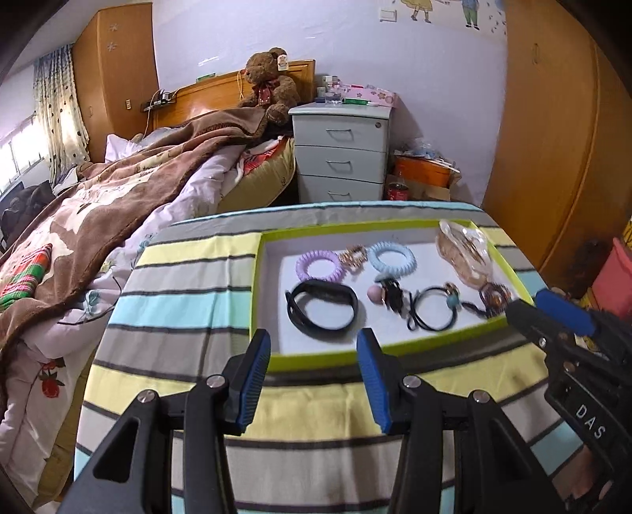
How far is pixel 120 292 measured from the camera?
0.379 m

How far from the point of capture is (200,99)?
1276 mm

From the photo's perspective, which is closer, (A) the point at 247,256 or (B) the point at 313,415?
(B) the point at 313,415

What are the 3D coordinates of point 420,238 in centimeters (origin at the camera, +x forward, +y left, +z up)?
(28.8, -13.9, 4.4)

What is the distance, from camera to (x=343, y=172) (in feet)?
3.163

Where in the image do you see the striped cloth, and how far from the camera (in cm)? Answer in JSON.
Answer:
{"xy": [177, 300], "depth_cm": 24.0}

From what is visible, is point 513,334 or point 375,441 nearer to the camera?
point 375,441

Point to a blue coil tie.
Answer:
(392,257)

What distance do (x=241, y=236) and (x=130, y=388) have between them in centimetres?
23.4

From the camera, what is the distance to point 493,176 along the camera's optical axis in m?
0.992

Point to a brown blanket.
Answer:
(98, 213)

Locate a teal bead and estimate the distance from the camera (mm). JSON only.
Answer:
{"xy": [452, 300], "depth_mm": 211}

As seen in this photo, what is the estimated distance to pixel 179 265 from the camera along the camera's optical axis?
0.284 meters

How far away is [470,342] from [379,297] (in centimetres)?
10.3

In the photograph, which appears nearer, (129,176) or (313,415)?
(313,415)

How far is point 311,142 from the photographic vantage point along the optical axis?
0.908 metres

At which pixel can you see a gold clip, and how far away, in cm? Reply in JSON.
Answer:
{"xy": [353, 257], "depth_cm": 27.2}

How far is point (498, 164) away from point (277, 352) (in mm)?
1391

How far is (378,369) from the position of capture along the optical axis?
85 mm

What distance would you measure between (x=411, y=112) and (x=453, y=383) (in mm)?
1357

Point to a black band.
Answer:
[322, 304]

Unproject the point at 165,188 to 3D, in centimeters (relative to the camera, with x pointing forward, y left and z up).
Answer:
(62.7, 46.0, 26.3)

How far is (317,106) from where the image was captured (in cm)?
87.4
